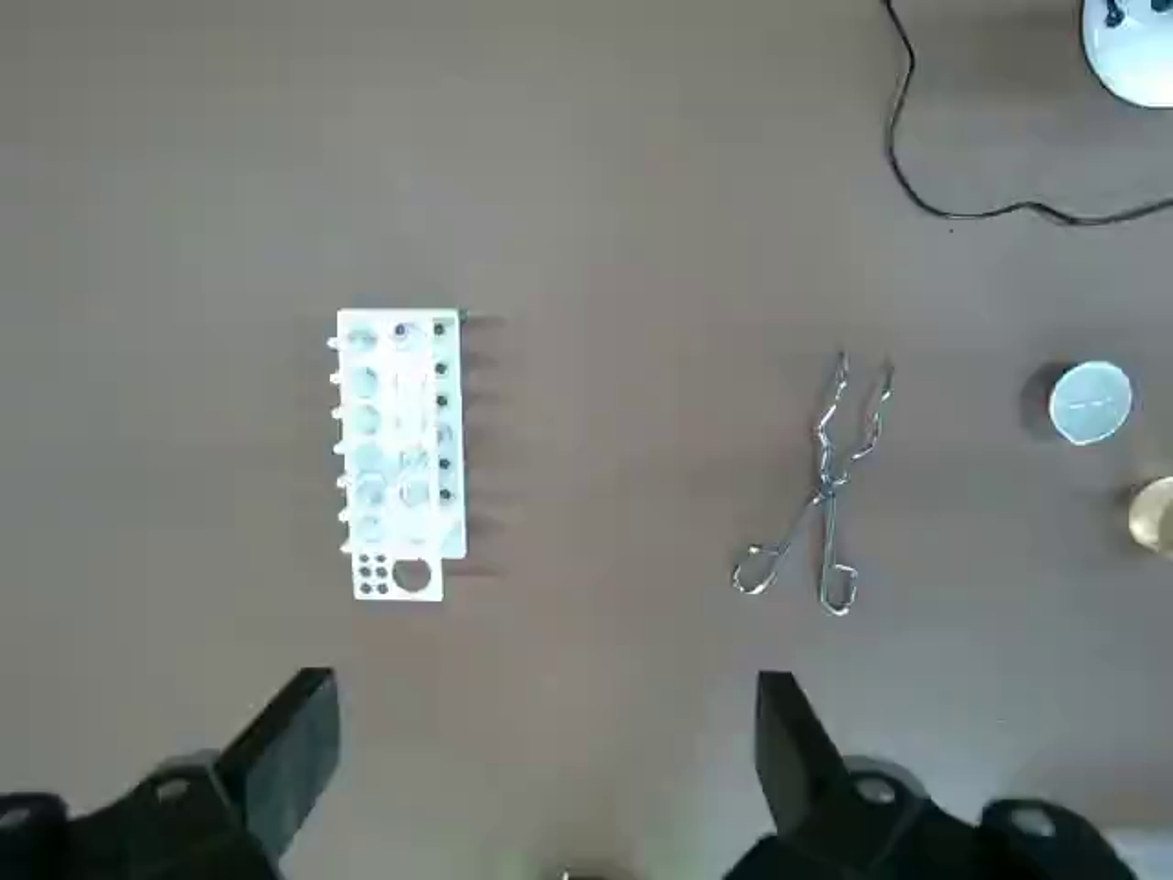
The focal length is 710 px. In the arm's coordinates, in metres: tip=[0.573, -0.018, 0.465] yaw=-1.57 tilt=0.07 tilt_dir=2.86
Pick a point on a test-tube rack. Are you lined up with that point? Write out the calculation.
Test-tube rack: pixel (400, 457)
Spot straight below the gripper: (599, 405)
Error right in the image ≈ -0.147 m
Error up in the image ≈ -0.026 m
Image right, in the arm's axes = (cos(yaw), sin(yaw)) = (cos(-1.57), sin(-1.57)) = (0.001, -1.000)
Image up, in the arm's axes = (-sin(yaw), cos(yaw)) = (1.000, 0.001)
Move = error right × image right + error up × image up = -0.147 × (0.001, -1.000) + (-0.026) × (1.000, 0.001) = (-0.026, 0.147) m
Target = tip + move = (0.573, -0.018) + (-0.026, 0.147) = (0.547, 0.129) m
Length of the move = √((-0.026)² + 0.147²) = 0.149 m
Lined up (within 0.02 m)? 0.149 ≥ 0.02, so no
